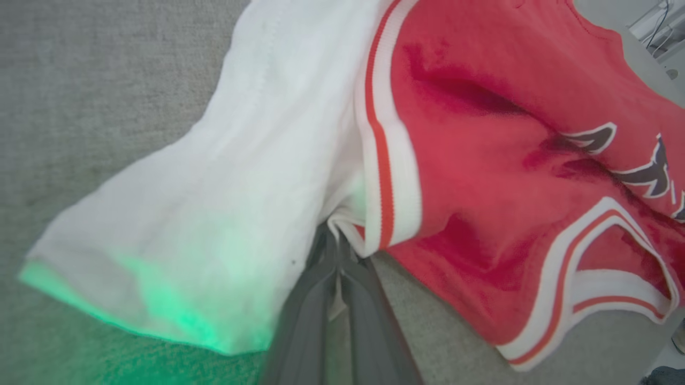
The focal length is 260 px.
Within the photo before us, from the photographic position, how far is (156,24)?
0.300 ft

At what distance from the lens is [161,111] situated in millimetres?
82

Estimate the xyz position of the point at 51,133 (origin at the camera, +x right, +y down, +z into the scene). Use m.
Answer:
(-0.084, -0.015, 0.073)

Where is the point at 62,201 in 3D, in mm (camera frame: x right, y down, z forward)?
(-75, 5, 68)

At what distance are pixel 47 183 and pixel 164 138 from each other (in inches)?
1.26

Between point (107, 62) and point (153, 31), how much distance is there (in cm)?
1.9

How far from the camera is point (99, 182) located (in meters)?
0.07

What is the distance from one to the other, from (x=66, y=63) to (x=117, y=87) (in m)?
0.02

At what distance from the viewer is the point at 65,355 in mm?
60

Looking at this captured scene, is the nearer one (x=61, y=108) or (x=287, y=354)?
(x=287, y=354)

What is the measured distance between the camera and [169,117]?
82 mm

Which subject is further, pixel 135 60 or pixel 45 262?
pixel 135 60

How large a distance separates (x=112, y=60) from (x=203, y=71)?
0.095ft

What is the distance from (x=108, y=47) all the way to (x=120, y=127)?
0.03 metres

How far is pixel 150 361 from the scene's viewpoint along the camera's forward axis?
6.5 cm

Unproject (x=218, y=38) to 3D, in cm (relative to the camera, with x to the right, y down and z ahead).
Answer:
(-4.4, -5.3, 9.5)

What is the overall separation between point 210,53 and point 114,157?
0.153 ft

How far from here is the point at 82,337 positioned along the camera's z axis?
0.06 m

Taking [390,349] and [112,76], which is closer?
[390,349]

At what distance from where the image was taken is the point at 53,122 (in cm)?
7.4

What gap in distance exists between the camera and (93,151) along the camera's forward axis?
0.244ft
